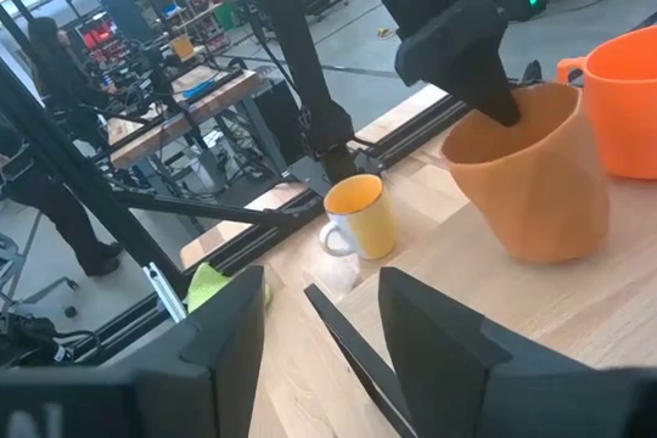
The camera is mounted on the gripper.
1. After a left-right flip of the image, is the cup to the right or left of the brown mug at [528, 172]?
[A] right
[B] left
A
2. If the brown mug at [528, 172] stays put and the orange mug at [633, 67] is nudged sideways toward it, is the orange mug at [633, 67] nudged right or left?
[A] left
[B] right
A
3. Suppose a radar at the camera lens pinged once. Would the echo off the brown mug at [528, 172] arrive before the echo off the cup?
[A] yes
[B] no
A
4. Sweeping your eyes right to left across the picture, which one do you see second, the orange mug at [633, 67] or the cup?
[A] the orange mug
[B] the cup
B
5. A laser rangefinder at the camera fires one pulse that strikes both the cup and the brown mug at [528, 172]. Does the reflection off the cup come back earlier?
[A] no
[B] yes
A
